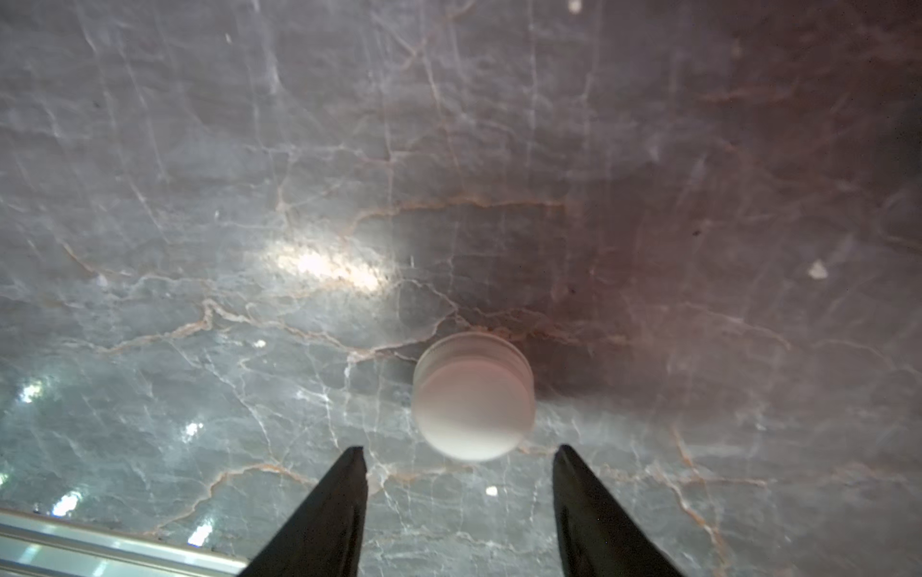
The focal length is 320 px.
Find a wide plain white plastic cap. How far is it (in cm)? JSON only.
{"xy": [472, 377], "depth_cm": 9.8}
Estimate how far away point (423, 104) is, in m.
0.081
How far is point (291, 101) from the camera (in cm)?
8.2
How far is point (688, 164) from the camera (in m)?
0.083
